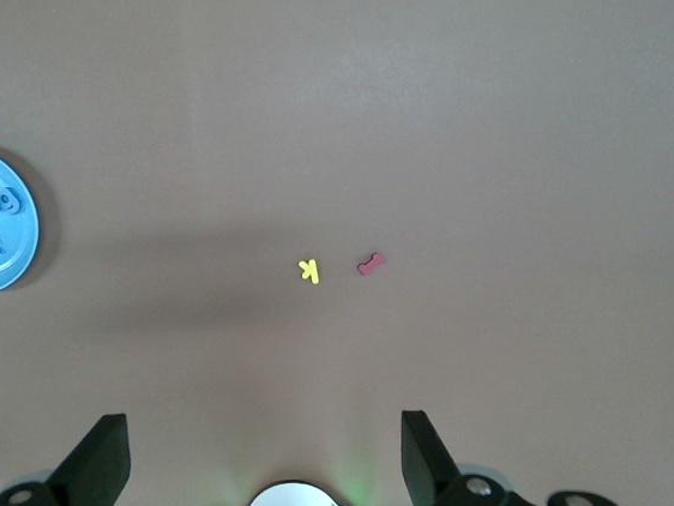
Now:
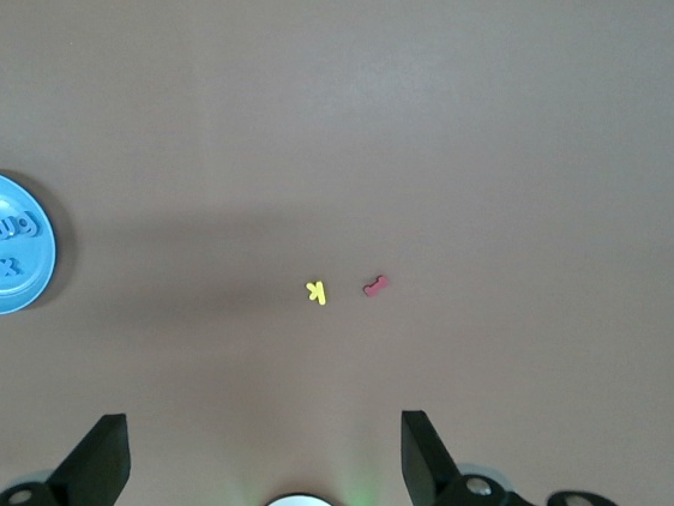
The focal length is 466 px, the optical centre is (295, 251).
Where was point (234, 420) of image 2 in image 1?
[225, 405]
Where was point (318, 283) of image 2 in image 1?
[311, 261]
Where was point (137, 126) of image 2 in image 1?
[123, 98]
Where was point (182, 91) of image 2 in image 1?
[170, 62]
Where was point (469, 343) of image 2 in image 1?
[466, 324]
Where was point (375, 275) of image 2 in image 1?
[370, 252]
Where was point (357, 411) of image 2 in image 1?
[352, 395]
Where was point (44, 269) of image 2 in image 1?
[27, 247]
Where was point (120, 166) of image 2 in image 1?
[106, 139]
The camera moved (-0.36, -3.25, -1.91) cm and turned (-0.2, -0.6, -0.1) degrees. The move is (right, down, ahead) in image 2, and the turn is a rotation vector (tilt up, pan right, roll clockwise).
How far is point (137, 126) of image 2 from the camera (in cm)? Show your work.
In image 1: (123, 98)
Lens distortion: small
Corrected for the turn = (123, 98) rotated by (0.2, 0.6, 0.1) degrees = (129, 96)
Parallax in y = 96 - 126 = -30 px
Pixels from centre = 96 - 251 = -155 px
Depth = (focal length · move down - pixels from centre · move ahead) / parallax = (466 · (-3.25) - (-155) · (-1.91)) / (-30) = (-1514.5 - 296.05) / (-30) = -1810.55 / (-30) = 60.4 cm
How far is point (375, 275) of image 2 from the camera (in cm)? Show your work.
In image 1: (370, 252)
Lens distortion: small
Corrected for the turn = (370, 252) rotated by (0.2, 0.6, 0.1) degrees = (375, 251)
Parallax in y = 251 - 275 = -24 px
Pixels from centre = 251 - 251 = 0 px
Depth = (focal length · move down - pixels from centre · move ahead) / parallax = (466 · (-3.25) - 0 · (-1.91)) / (-24) = (-1514.5 - 0) / (-24) = -1514.5 / (-24) = 63.1 cm
